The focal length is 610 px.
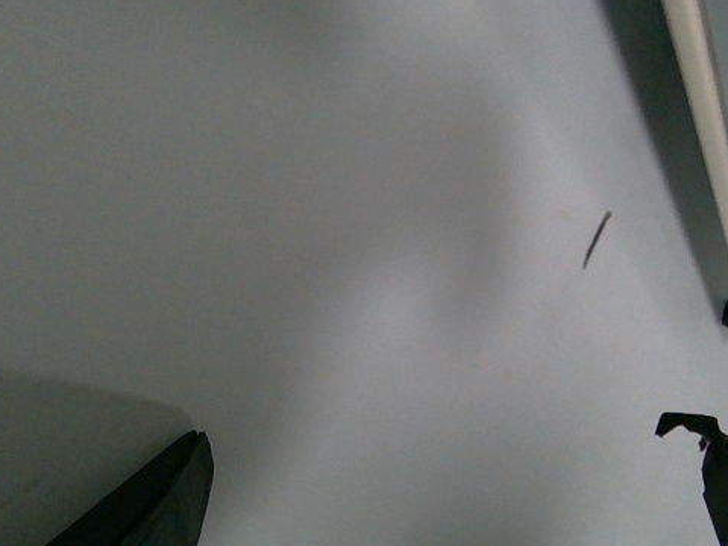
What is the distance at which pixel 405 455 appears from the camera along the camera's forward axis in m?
0.141

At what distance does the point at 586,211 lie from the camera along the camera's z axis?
0.616ft

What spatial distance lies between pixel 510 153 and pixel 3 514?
4.98 inches

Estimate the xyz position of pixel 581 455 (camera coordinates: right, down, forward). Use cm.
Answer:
(8.5, 7.1, 22.8)

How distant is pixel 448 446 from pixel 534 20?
10.8cm

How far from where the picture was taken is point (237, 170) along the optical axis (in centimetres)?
9.7

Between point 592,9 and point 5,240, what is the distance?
157 mm

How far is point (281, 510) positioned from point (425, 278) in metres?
0.057

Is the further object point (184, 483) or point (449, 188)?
point (449, 188)

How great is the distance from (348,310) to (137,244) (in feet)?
0.144

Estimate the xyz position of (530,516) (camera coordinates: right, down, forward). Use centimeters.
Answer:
(5.7, 8.4, 20.1)

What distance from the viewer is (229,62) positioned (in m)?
0.093

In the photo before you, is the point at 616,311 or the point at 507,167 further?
the point at 616,311

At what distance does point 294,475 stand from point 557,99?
118 mm

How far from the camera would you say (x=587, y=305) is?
0.668 ft

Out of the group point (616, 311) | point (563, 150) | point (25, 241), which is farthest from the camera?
point (616, 311)

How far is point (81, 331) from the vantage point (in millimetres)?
85

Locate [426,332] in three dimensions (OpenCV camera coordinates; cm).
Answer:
(1.5, 1.4, 13.9)

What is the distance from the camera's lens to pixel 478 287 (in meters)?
0.152

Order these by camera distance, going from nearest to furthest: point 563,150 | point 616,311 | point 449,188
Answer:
point 449,188 → point 563,150 → point 616,311

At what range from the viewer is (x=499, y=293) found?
160 mm

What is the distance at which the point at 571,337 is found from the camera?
7.85 inches

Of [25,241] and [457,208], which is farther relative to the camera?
[457,208]
